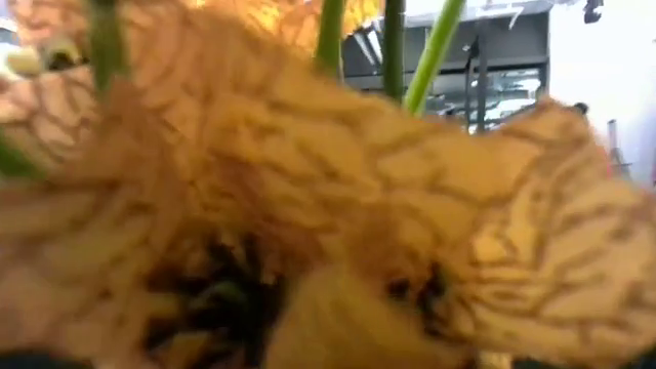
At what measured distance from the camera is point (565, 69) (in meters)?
3.467

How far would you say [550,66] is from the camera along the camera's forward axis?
3.529 meters

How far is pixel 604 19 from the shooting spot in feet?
10.920

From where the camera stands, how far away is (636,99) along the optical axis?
3146mm

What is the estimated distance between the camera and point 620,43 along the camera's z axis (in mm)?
3239

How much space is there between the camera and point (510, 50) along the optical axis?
3532mm

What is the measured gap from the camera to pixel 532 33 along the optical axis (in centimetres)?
351.4

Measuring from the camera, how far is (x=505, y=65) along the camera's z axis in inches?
139.71

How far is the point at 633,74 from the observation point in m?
3.165
